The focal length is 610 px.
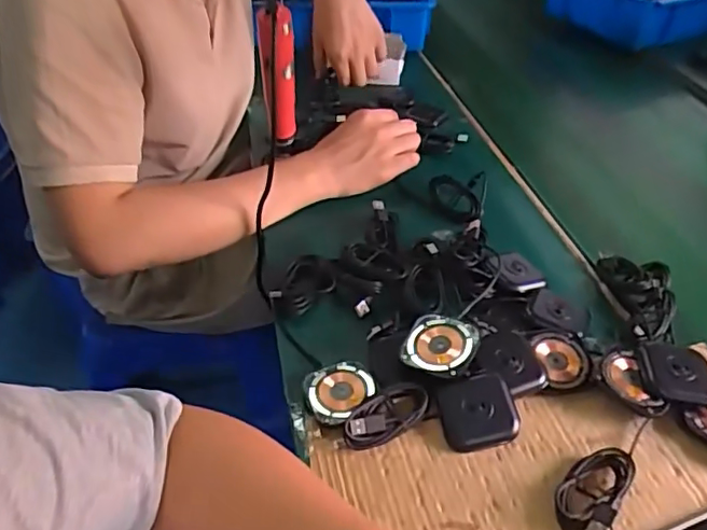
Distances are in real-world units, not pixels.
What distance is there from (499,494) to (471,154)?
1.659 ft

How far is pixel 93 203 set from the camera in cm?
63.0

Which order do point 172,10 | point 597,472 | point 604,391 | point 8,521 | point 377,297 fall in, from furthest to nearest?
point 172,10, point 377,297, point 604,391, point 597,472, point 8,521

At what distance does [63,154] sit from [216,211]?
6.57 inches

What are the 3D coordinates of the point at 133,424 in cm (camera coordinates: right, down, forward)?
(-12.9, 9.4, 35.7)

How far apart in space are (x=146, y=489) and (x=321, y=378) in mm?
198

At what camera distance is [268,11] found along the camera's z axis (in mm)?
582

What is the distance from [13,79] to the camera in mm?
646

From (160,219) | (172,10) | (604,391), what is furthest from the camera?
(172,10)

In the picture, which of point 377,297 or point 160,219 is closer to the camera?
point 377,297

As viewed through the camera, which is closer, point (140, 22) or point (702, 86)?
point (140, 22)

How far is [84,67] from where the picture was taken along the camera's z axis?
0.65 metres

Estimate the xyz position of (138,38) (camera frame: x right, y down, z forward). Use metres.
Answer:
(-0.258, -0.272, 0.718)

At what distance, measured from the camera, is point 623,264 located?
63.7cm

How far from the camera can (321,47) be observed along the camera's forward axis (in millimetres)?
943

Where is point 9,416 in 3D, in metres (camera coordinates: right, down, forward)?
(-0.166, 0.073, 0.293)

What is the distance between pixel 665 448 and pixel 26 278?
1466mm

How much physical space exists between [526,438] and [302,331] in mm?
225

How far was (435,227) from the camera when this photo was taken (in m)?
0.71

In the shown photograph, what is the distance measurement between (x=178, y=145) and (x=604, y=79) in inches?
29.30

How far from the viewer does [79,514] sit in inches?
12.20

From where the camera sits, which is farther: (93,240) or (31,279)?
(31,279)

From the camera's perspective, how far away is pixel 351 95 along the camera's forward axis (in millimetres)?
934
